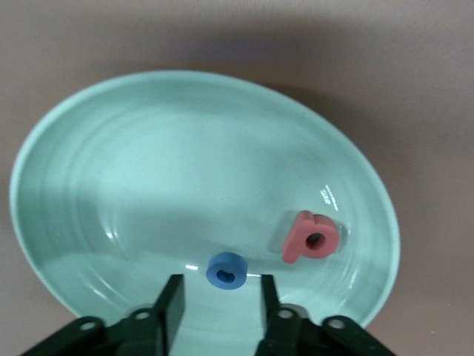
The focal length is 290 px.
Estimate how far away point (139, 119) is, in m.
0.135
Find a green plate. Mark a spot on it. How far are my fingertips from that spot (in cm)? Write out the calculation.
Where the fingertips would meet: pixel (221, 289), depth ≈ 16.4 cm
Green plate: pixel (148, 148), depth ≈ 14.6 cm
Ahead = object depth − fingertip depth = 14.6 − 16.4 = -1.8 cm
Right of the fingertips ≈ -3.6 cm
Down from the fingertips ≈ -7.9 cm
Distance = √(ahead² + right² + down²) = √((-1.8)² + (-3.6)² + (-7.9)²) = 8.9 cm
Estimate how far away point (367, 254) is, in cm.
14.9
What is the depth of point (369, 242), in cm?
14.5
